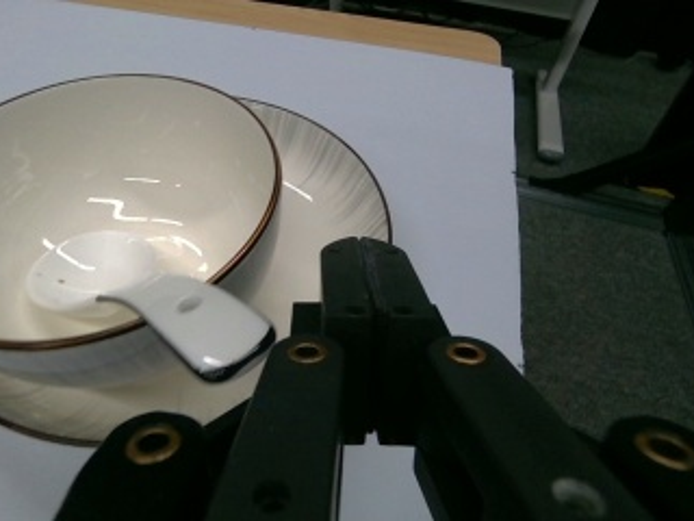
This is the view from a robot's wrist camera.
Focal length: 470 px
**Question:** Could you estimate how far the white spoon located at x=174, y=311 is from the camera?
**Answer:** 11.5 centimetres

**Question:** How far does the camera sit from point x=178, y=59?
**Answer:** 32.8 centimetres

**Question:** Is it the case that point x=29, y=313 lies farther from the camera than point x=105, y=383?
**Answer:** Yep

**Question:** How far is point x=638, y=252 from where the picture was taken?
**Answer:** 115.3 centimetres

